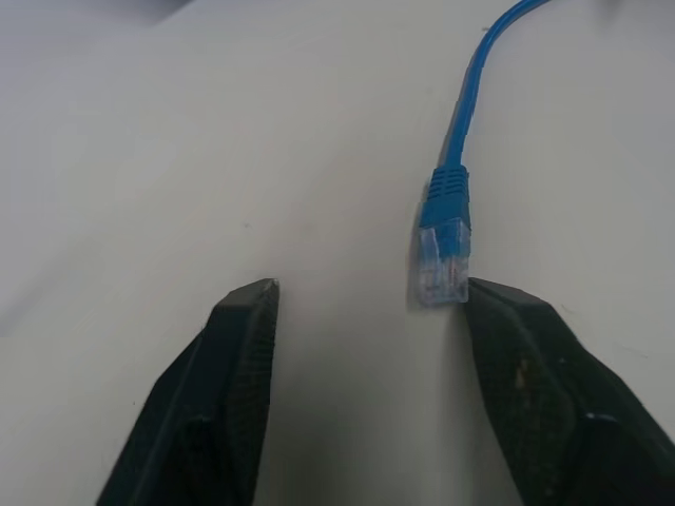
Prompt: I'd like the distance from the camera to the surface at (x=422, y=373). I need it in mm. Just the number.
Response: 93

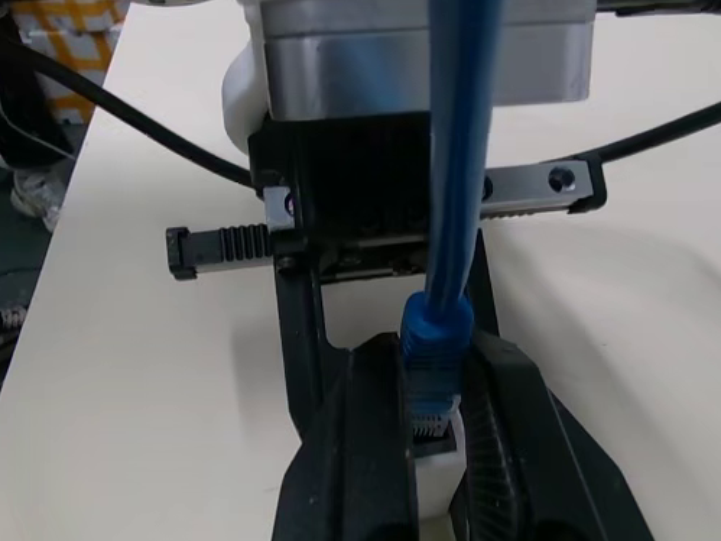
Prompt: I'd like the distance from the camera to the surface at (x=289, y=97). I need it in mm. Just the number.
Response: 87

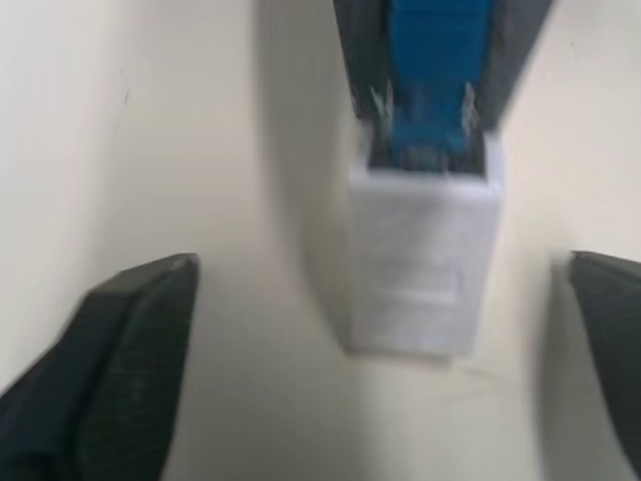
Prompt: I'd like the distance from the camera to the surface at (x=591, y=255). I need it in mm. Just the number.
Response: 88

